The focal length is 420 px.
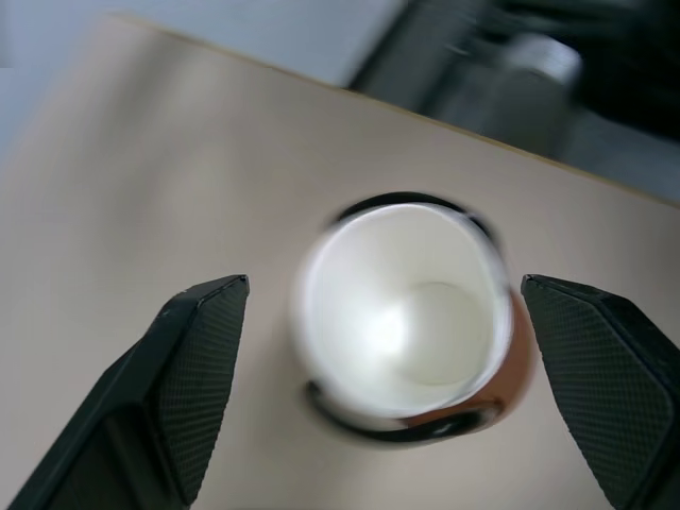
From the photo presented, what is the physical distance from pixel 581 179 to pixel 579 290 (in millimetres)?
192

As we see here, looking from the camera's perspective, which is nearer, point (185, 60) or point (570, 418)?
point (570, 418)

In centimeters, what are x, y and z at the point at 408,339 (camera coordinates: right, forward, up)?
(3.3, 20.4, -4.0)

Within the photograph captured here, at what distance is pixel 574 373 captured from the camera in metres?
0.08

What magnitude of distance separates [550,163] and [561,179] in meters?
0.01

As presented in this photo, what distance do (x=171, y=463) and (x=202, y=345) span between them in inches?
0.75

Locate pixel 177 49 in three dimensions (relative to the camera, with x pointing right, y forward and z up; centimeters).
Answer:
(-16.0, 41.0, 20.6)

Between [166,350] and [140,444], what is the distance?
14 millimetres

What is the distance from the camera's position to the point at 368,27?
0.89 m

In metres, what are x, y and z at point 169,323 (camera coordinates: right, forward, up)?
(-0.029, 0.071, -0.011)

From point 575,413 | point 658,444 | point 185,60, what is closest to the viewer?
point 658,444

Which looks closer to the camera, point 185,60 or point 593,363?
point 593,363

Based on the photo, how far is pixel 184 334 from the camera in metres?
0.07

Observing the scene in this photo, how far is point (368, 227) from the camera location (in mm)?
175

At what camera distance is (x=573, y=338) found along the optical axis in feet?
0.27

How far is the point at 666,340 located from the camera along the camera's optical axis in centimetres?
6.7

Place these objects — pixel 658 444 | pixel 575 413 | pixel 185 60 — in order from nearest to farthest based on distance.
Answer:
pixel 658 444
pixel 575 413
pixel 185 60

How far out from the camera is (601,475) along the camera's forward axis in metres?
0.07

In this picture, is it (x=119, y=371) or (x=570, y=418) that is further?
(x=570, y=418)

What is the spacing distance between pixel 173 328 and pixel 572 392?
0.250 feet

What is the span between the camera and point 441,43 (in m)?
0.85

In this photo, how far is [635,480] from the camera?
6.4 cm
